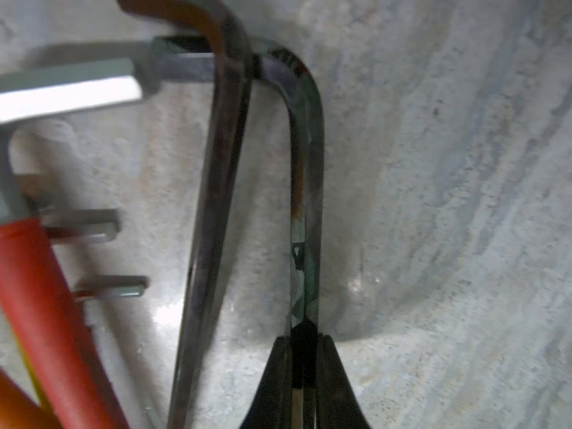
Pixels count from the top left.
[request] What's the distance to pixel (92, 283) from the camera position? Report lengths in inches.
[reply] 3.5 in
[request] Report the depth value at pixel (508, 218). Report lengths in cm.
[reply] 9.0 cm
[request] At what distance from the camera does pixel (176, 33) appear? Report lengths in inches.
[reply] 2.7 in
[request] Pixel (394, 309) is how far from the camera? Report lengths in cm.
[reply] 9.8 cm
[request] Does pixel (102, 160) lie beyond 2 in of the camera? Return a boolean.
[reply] true
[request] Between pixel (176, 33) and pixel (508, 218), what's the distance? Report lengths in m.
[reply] 0.130 m
